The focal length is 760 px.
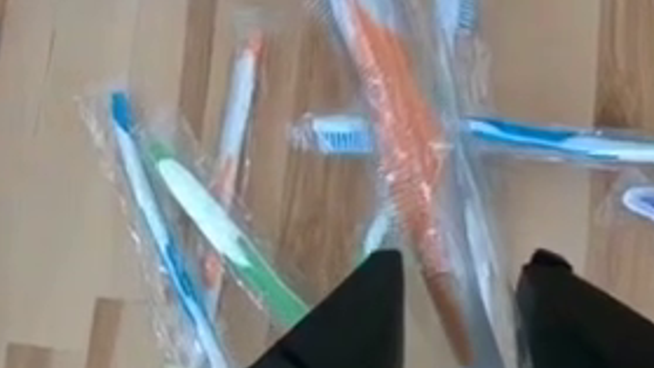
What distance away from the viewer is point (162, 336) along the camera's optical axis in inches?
13.96

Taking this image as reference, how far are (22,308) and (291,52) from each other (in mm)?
178

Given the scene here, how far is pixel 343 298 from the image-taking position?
0.289 feet

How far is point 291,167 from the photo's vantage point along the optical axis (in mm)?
346

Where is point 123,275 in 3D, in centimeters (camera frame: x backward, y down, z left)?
(-36.6, 4.2, 9.4)

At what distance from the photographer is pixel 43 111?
1.277ft

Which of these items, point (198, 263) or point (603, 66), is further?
point (198, 263)

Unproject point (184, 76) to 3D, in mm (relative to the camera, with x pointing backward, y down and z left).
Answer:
(-368, -52, 67)

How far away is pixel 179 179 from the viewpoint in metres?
0.350

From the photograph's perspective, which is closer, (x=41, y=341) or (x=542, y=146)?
(x=542, y=146)

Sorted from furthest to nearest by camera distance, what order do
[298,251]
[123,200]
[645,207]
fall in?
1. [123,200]
2. [298,251]
3. [645,207]

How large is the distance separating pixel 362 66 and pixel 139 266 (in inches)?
10.66

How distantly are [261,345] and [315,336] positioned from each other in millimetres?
269

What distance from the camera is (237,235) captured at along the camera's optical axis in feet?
1.120

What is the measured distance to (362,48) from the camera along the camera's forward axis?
0.115 metres

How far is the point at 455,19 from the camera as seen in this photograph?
332 mm

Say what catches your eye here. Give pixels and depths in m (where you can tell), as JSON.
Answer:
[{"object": "toothbrush", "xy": [390, 106], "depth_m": 0.112}, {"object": "wrapped handle", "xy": [448, 280]}]

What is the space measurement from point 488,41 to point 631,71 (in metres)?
0.062
